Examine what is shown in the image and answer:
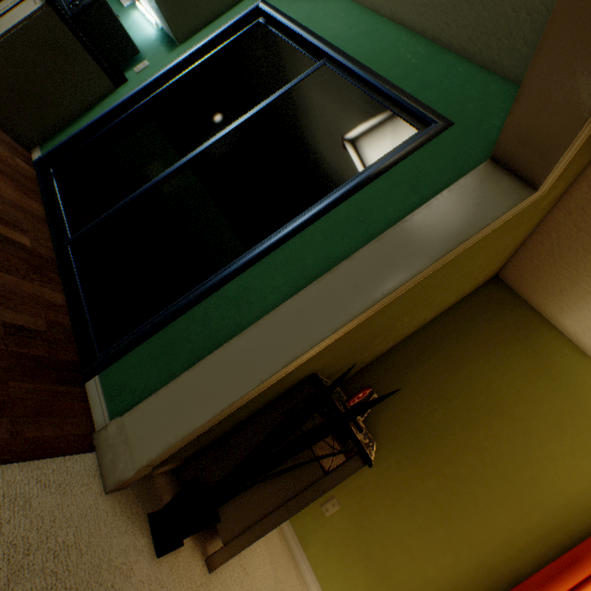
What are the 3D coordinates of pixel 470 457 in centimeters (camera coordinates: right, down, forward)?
(120, 111, 203)

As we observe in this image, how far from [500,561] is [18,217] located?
3571mm

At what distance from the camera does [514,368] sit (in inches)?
84.6

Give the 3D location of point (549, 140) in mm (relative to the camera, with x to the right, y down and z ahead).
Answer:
(874, -531, 1015)

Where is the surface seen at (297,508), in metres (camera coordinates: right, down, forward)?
(0.01, 1.00, 1.39)

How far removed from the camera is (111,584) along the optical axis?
1.01 m

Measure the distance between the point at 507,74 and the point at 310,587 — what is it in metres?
3.22

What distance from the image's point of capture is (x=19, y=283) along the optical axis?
1452 millimetres

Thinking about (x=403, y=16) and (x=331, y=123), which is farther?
(x=331, y=123)

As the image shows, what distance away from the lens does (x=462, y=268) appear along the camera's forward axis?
1596 millimetres

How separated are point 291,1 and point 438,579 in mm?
4051

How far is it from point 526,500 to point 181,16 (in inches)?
164

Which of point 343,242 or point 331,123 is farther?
point 331,123

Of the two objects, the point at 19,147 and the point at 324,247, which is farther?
the point at 19,147

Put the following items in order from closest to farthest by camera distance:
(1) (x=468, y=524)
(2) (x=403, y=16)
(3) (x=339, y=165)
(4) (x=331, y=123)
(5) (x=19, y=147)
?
(2) (x=403, y=16), (1) (x=468, y=524), (5) (x=19, y=147), (4) (x=331, y=123), (3) (x=339, y=165)

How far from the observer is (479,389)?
216 centimetres

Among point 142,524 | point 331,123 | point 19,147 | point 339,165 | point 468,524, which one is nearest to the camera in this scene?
point 142,524

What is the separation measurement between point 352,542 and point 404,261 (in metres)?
2.01

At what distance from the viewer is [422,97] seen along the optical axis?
152 cm

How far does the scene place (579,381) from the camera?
2023 mm

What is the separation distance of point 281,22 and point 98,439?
2.78 m

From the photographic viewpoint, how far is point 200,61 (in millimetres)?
2301

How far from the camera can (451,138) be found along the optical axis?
1.39m
